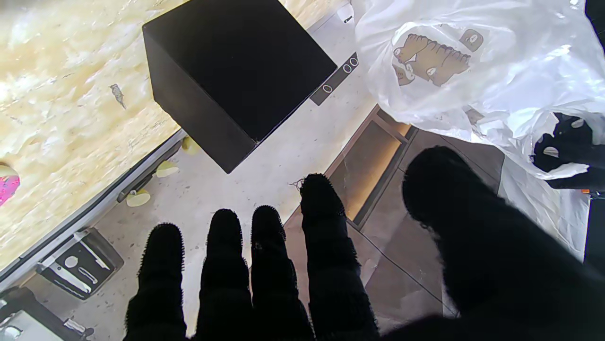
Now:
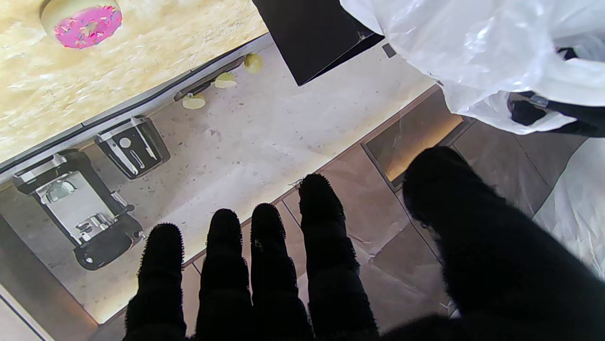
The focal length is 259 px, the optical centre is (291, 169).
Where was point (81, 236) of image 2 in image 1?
out of view
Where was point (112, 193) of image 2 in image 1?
[66, 322]
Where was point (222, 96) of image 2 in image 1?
[166, 184]
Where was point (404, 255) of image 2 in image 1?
[386, 290]
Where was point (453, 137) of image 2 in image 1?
[397, 160]
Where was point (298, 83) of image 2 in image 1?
[226, 172]
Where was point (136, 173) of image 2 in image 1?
[89, 291]
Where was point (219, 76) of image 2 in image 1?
[159, 166]
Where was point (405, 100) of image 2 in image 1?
[344, 139]
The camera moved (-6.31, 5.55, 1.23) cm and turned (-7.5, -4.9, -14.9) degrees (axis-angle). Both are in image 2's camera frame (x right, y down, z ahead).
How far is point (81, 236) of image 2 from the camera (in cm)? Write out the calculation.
Same point in image 1: out of view, so can't triangulate
Depth by eye ≈ 46.7 cm
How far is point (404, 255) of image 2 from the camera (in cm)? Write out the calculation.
Same point in image 1: (386, 290)
Lens distortion: small
Without the rotation = (386, 290) rotated by (7.5, 4.9, 14.9) degrees = (376, 276)
Disparity in x = 376 - 404 = -28 px
Pixels from centre = 376 - 291 = 85 px
Depth = (focal length * move right - pixels from centre * move ahead) / disparity = (259 * (-6.31) - 85 * 1.23) / (-28) = (-1634.29 - 104.55) / (-28) = -1738.84 / (-28) = 62.1 cm
